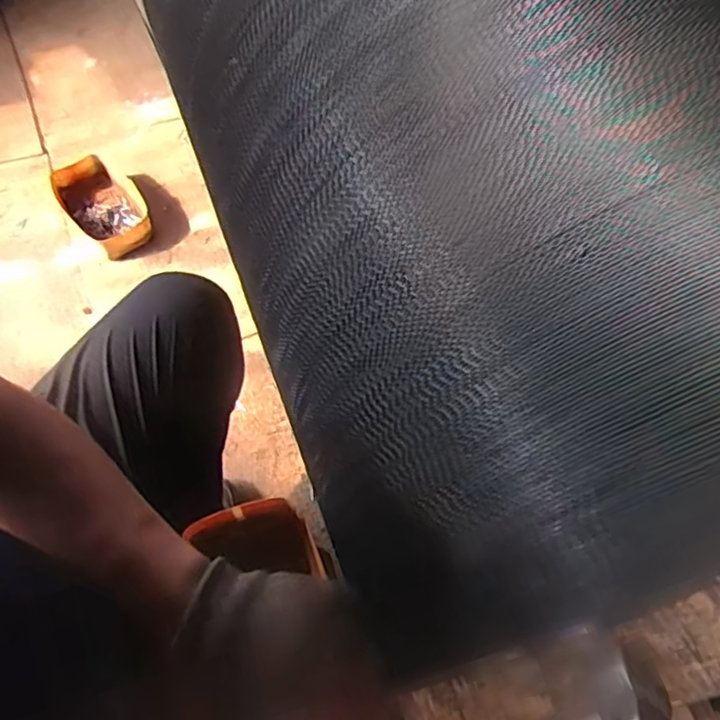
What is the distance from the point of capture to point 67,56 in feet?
4.13

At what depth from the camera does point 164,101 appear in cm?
123.4

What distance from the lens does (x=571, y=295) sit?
0.40 metres

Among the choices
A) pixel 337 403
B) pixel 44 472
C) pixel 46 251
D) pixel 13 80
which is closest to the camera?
pixel 44 472

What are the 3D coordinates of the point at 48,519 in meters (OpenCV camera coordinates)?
(-0.205, 0.105, 0.415)

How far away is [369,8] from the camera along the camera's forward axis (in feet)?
1.67

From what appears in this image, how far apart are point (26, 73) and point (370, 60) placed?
99.9 centimetres

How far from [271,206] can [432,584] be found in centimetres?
34.6

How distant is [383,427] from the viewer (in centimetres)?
46.8

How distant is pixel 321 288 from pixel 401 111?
15.0cm

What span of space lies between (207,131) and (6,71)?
78.2cm

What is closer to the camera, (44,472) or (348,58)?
(44,472)

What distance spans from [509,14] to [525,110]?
0.09 metres

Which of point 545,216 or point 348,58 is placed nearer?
point 545,216

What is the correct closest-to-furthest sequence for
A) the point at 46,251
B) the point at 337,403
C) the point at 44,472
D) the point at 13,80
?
the point at 44,472
the point at 337,403
the point at 46,251
the point at 13,80

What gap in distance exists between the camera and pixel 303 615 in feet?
1.37

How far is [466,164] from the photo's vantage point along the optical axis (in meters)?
0.44

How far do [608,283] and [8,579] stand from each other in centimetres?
52.4

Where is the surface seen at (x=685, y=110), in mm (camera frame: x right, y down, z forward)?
(215, -165, 415)

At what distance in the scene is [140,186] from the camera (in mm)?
1140

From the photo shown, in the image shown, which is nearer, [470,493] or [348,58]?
[470,493]

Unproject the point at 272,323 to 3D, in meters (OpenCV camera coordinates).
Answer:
(-0.082, -0.034, 0.591)

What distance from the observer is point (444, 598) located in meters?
0.41
